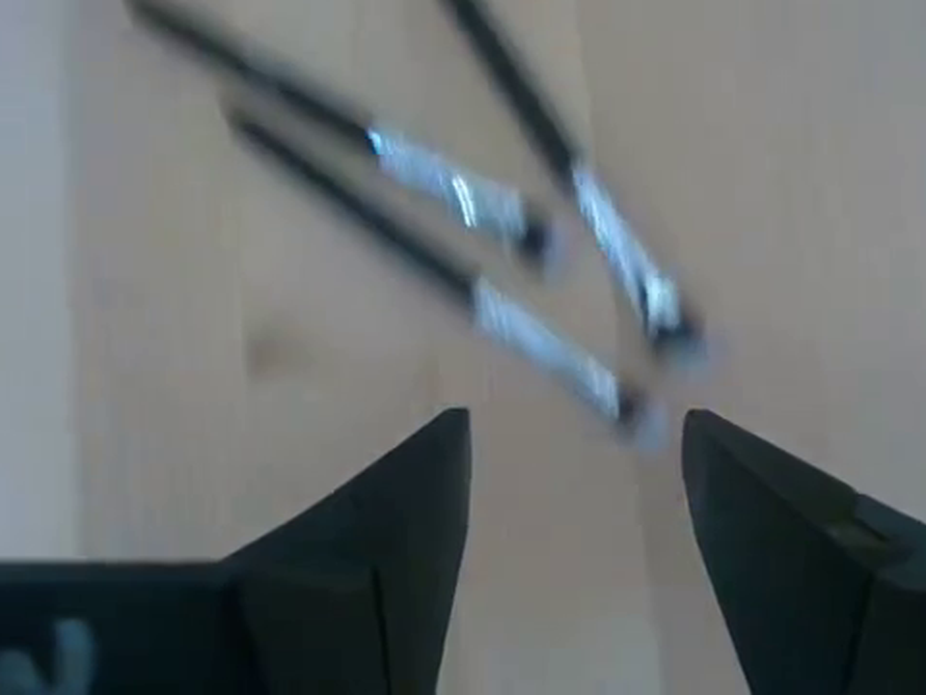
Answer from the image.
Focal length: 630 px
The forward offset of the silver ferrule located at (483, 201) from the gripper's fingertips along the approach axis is 7 centimetres.
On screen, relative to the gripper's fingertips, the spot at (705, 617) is lower.
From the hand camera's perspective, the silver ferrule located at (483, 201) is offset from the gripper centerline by 3 centimetres up.
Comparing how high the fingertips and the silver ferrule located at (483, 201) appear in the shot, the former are lower.
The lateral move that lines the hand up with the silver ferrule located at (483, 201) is 2 centimetres left.
